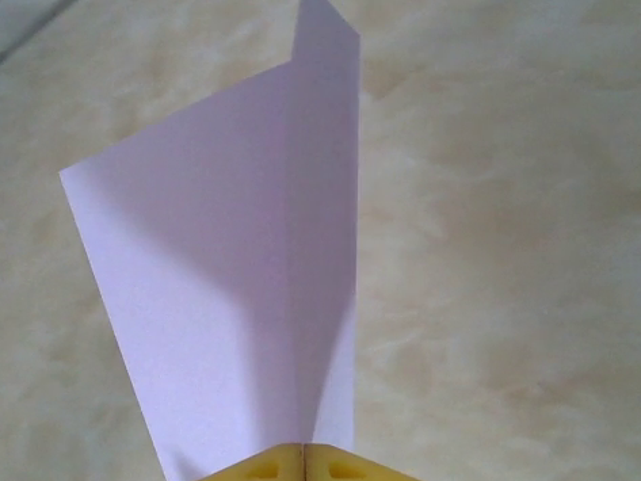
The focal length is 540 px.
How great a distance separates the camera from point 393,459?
0.782ft

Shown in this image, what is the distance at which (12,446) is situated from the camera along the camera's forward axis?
1.467 ft

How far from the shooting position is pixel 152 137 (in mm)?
113

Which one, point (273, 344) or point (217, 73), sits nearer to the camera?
point (273, 344)

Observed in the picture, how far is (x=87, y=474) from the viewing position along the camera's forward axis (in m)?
0.372

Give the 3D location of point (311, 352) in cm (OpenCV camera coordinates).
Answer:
(-0.2, 2.4, 11.4)

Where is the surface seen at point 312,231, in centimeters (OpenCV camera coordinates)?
(-0.2, -0.2, 11.4)

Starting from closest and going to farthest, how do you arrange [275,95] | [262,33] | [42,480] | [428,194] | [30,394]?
[275,95]
[428,194]
[262,33]
[42,480]
[30,394]

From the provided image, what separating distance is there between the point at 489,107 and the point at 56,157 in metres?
0.445

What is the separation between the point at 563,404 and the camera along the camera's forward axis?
20.4cm

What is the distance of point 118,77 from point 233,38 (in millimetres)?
156

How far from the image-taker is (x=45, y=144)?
559 millimetres

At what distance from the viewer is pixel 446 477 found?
0.729 ft

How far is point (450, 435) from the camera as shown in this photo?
0.226 meters

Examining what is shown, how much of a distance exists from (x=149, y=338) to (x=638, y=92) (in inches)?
8.26

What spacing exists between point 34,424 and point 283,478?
44.7 centimetres

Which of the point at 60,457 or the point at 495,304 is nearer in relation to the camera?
the point at 495,304

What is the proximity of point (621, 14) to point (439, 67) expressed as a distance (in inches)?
3.20

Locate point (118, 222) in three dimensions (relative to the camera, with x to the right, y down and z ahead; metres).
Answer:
(-0.046, -0.004, 0.119)

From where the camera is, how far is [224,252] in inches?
4.44

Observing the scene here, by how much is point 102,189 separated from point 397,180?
0.183 m

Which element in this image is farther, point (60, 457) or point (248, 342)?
point (60, 457)

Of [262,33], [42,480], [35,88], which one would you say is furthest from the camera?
[35,88]
